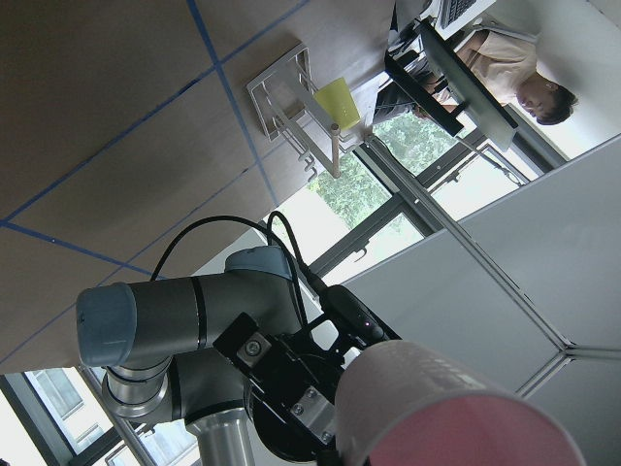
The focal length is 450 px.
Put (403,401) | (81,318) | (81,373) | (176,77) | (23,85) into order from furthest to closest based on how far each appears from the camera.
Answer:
1. (81,373)
2. (176,77)
3. (23,85)
4. (81,318)
5. (403,401)

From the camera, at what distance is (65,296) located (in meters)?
0.976

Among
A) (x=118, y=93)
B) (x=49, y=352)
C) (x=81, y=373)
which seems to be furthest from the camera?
(x=81, y=373)

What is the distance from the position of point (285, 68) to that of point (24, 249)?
53.8 cm

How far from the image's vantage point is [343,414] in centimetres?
18.0

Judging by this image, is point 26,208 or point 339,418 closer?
point 339,418

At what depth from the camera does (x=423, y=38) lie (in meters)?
1.077

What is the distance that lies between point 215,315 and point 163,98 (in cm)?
37.0

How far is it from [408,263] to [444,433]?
159.6cm

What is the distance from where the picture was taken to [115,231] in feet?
2.954

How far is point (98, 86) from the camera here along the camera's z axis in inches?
22.76

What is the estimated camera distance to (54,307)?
3.222 ft

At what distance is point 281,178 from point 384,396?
3.805 feet

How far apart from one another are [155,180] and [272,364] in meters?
0.618

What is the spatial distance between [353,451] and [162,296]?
1.193 feet

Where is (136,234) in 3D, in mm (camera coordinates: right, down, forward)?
(-375, -2, 969)

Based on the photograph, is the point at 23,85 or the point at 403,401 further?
the point at 23,85

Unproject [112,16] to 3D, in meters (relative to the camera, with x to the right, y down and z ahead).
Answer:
(-0.225, -0.249, 0.510)

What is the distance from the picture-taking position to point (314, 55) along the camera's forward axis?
0.879 m

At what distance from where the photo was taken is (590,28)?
2.056 meters

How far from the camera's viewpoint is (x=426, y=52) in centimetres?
115.2

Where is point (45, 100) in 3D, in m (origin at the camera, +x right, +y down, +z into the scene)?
(-0.319, -0.162, 0.539)

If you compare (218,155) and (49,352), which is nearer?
(218,155)
